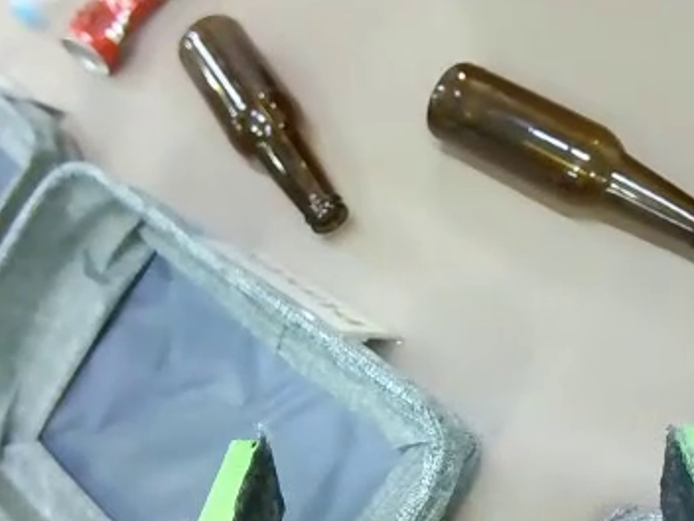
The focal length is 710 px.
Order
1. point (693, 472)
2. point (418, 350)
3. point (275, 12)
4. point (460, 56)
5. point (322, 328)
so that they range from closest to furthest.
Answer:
1. point (693, 472)
2. point (322, 328)
3. point (418, 350)
4. point (460, 56)
5. point (275, 12)

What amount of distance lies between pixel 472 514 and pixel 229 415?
0.522ft

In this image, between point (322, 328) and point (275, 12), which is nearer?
point (322, 328)

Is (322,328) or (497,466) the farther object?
(497,466)

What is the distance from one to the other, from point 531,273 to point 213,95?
24.7cm

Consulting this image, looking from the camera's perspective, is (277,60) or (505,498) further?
(277,60)

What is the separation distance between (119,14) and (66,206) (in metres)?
0.214

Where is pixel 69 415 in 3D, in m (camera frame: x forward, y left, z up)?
(0.467, 0.196, -0.106)

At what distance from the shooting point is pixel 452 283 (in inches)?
17.11

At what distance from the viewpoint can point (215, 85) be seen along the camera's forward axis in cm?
48.4

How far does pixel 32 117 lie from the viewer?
50.6cm

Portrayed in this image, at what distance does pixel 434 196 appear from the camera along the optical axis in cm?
45.9

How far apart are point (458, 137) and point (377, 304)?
0.115 meters

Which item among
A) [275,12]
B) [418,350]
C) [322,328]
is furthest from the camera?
[275,12]

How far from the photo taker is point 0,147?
585 mm

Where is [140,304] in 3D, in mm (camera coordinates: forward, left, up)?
(479, 143, -30)

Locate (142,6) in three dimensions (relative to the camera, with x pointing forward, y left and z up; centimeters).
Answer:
(57.5, 18.1, 21.5)

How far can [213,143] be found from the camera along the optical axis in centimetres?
52.3

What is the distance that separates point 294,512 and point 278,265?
16.0 cm

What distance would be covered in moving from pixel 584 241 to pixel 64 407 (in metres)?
0.367

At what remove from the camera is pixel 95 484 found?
44.6 cm

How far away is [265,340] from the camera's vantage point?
0.438m

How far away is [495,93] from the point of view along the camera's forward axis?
0.416 meters
